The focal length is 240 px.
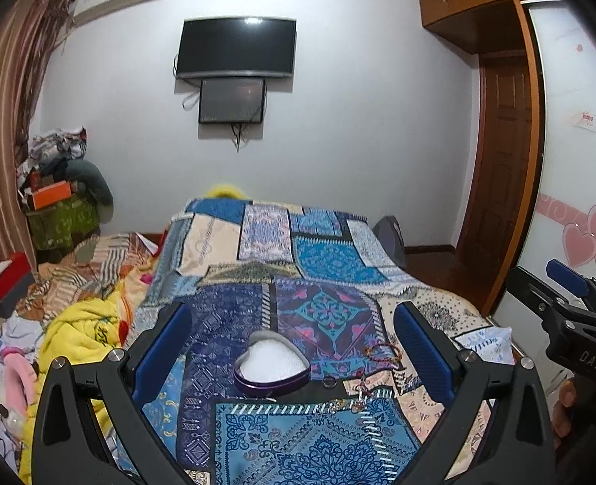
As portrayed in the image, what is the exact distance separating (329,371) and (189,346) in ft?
0.69

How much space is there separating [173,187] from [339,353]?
4.877 ft

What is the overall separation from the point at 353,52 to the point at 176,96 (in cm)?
121.6

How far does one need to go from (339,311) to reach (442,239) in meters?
2.12

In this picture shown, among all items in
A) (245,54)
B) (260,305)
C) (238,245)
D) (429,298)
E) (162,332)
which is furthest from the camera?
(245,54)

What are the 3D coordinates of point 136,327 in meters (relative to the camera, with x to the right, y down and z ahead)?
(-0.300, 0.162, 0.360)

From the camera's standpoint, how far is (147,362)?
0.219 feet

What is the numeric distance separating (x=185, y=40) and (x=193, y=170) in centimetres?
88.4

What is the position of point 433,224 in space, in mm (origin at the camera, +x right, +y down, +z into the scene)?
(1235, -153, 1960)

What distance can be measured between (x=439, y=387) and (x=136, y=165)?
175.8 cm

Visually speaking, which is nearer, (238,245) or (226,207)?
(238,245)

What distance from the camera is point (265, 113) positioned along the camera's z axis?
1347mm

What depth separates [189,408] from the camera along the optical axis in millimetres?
229

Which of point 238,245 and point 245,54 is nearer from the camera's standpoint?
point 238,245

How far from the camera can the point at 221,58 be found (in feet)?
3.55

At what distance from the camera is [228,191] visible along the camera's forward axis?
149.6 cm

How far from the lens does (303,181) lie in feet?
5.20

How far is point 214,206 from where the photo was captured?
0.84 meters

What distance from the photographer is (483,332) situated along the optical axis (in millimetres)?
317

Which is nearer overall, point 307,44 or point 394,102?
point 307,44

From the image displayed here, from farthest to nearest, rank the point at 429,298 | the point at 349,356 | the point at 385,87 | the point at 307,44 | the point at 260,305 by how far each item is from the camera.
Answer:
the point at 385,87, the point at 307,44, the point at 429,298, the point at 260,305, the point at 349,356

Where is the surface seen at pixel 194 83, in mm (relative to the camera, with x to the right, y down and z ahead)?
(-642, -985, 1168)

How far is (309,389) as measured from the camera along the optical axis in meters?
0.28
